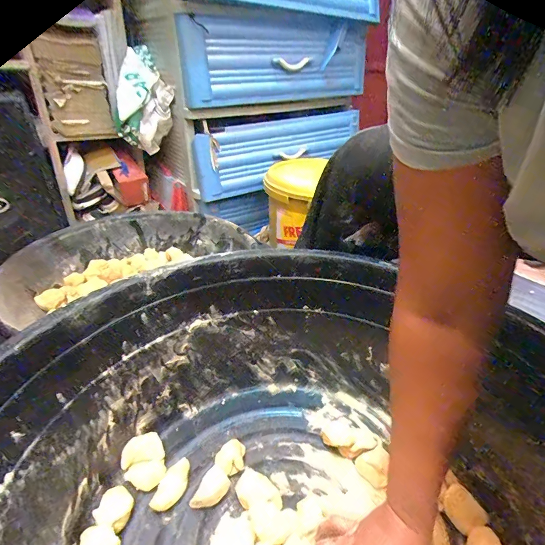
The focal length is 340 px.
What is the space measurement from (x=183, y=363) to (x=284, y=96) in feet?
2.472

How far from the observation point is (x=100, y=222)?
0.923 metres

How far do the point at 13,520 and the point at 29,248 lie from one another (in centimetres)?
60.5

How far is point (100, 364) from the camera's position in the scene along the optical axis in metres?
0.475

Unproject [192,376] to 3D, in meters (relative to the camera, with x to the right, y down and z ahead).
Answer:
(-0.141, 0.183, 0.596)

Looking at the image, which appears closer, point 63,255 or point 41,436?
point 41,436

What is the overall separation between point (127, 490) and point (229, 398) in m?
0.209

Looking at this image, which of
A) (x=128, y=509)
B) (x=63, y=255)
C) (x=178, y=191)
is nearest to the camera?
(x=128, y=509)

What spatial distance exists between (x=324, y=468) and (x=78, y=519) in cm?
34.2

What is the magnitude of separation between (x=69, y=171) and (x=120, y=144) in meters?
0.143

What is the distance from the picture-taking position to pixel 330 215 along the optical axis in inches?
23.31

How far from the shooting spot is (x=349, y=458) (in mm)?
530

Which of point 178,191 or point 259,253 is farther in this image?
point 178,191

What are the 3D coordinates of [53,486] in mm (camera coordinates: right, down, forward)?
(-265, 260, 410)

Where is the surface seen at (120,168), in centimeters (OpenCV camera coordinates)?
(-41.1, -28.2, 91.6)

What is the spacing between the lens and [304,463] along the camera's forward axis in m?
0.532

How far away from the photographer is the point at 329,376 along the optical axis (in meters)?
0.641

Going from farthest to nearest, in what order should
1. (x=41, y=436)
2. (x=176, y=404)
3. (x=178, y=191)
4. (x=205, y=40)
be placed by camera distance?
1. (x=178, y=191)
2. (x=205, y=40)
3. (x=176, y=404)
4. (x=41, y=436)

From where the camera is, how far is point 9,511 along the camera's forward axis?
35.0 centimetres

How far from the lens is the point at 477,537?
42.1cm

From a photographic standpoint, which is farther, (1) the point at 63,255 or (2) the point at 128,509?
(1) the point at 63,255

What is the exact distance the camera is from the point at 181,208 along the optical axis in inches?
38.58

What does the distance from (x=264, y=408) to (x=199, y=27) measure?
0.761m
